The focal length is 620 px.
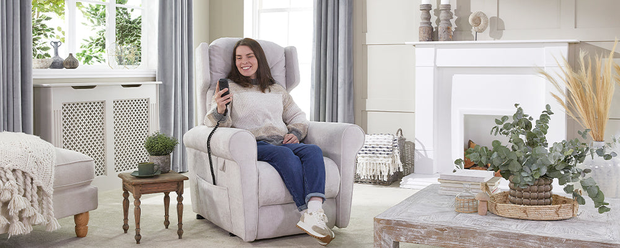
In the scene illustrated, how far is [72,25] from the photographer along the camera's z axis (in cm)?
452

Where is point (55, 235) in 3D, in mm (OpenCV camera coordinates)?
(-1296, 567, 3160)

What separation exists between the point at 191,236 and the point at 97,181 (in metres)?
1.54

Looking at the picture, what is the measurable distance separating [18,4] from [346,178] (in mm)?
2266

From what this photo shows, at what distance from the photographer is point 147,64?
514 cm

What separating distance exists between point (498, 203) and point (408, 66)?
106 inches

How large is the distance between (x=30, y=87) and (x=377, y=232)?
2.59 m

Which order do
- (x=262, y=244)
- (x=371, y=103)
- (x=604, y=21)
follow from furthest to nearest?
(x=371, y=103) → (x=604, y=21) → (x=262, y=244)

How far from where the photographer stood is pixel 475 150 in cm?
231

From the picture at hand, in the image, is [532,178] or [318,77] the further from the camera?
[318,77]

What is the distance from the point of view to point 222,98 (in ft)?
10.4

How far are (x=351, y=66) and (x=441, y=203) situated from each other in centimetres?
265

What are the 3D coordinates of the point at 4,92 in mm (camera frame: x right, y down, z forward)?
(-1823, -190, 3699)

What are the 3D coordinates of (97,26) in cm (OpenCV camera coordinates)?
(-163, -75, 475)

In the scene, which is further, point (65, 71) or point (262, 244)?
point (65, 71)

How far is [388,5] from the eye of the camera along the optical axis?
494 centimetres

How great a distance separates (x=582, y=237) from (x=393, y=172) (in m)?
2.61

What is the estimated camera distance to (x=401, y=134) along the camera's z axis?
4.84 metres

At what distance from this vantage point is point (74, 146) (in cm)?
421

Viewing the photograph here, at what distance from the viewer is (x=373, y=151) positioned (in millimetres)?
4590

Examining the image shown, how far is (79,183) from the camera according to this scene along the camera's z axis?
3.00 meters

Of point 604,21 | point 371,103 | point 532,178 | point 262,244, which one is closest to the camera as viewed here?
point 532,178
